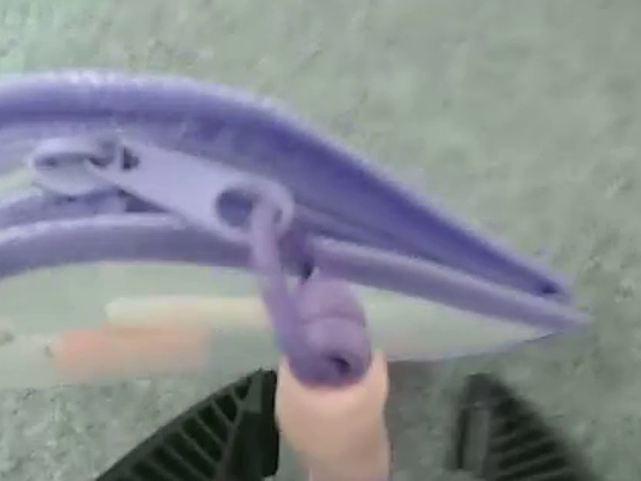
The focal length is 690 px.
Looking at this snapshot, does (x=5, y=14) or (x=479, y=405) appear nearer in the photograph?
(x=479, y=405)

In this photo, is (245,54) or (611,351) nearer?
(611,351)

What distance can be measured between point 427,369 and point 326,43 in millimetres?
187

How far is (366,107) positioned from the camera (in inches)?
14.08

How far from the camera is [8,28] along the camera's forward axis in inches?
15.58

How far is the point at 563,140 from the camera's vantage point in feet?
1.123

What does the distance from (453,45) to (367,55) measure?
0.150 ft

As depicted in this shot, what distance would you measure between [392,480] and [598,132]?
7.70 inches

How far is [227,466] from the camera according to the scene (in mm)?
107

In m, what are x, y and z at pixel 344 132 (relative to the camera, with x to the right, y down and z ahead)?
(0.012, -0.054, 0.351)

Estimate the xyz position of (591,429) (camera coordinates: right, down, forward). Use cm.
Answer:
(10.9, 7.6, 27.8)

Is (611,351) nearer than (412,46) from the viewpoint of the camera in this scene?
Yes

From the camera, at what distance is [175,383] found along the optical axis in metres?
0.294

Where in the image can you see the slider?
(204,195)

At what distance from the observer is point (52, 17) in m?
0.398

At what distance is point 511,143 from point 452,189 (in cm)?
4.0

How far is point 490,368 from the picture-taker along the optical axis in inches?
11.46

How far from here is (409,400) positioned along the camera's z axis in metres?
0.286
